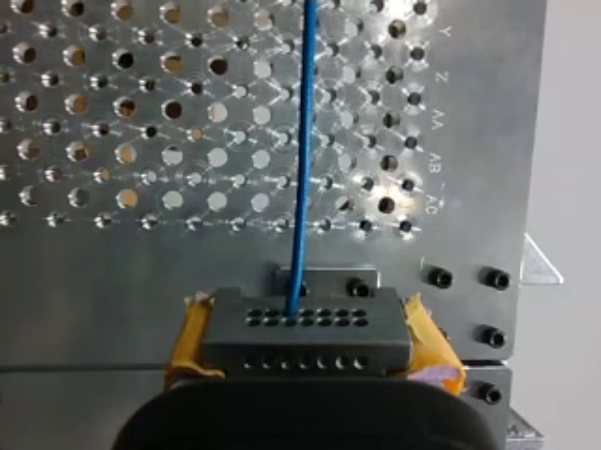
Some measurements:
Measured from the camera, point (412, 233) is 10.8 in away.
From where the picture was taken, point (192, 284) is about 10.3 in away.
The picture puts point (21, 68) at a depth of 9.4 in.
